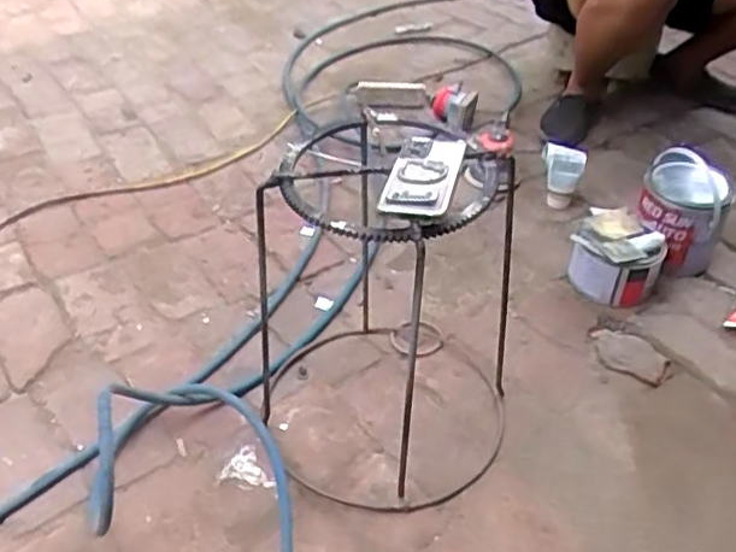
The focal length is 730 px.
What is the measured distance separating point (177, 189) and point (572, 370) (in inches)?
34.73

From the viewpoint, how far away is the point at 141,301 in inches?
50.90

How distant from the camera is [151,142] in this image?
1.648m

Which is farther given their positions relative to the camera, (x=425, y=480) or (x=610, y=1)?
(x=610, y=1)

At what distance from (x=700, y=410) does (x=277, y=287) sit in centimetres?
72.6

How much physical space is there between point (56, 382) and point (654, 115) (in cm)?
145.9

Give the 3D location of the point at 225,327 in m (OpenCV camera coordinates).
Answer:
(-0.239, 0.086, 1.228)

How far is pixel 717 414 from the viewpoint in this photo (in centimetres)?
110.6

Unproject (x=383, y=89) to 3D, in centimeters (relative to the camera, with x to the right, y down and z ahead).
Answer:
(3.8, -44.6, 175.0)

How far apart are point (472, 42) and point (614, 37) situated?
0.679 metres

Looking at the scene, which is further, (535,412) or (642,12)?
(642,12)

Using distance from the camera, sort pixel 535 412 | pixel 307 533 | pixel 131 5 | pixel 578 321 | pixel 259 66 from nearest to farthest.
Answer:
1. pixel 307 533
2. pixel 535 412
3. pixel 578 321
4. pixel 259 66
5. pixel 131 5

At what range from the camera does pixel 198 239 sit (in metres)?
1.423

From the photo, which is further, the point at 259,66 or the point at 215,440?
the point at 259,66

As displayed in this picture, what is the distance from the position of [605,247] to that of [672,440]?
1.119 feet

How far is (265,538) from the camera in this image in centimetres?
93.8

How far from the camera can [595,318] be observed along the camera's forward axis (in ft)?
4.130

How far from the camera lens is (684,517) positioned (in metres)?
0.993

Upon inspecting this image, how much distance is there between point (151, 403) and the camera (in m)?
1.049

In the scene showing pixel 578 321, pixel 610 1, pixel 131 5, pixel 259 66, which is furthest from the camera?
pixel 131 5

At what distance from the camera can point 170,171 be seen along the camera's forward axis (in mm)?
1575

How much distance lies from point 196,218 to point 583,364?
2.620 ft

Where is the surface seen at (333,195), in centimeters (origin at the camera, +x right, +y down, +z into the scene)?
(-7.5, -17.2, 157.1)
